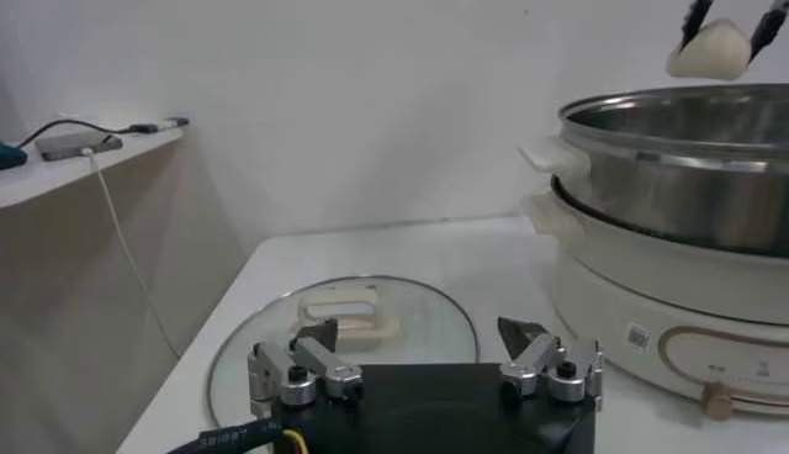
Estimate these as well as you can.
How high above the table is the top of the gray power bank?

9.0 inches

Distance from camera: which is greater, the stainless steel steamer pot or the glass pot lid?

the glass pot lid

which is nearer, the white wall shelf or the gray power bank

the white wall shelf

